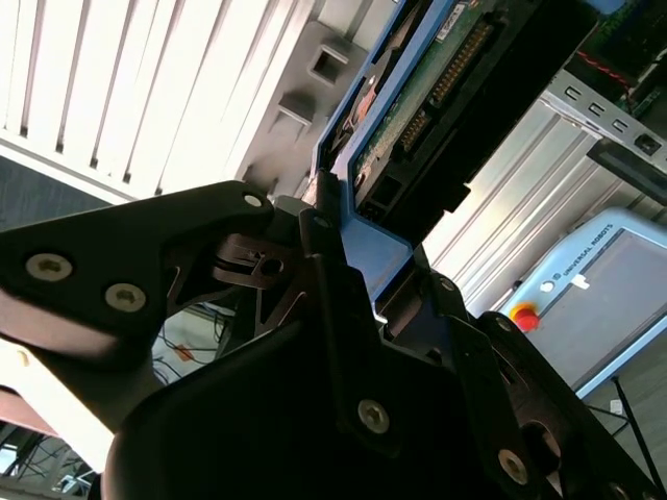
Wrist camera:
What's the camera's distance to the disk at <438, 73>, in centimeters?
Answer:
Depth: 11.6 centimeters.
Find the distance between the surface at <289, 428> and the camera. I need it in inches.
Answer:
Somewhere near 2.5 inches.
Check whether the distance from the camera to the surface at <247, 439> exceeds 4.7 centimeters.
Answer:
Yes.
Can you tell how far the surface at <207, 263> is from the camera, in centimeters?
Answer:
About 10.3 centimeters.
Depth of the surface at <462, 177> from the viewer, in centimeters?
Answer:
About 12.4 centimeters from the camera.
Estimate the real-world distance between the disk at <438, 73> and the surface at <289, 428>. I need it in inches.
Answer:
They're about 4.0 inches apart.
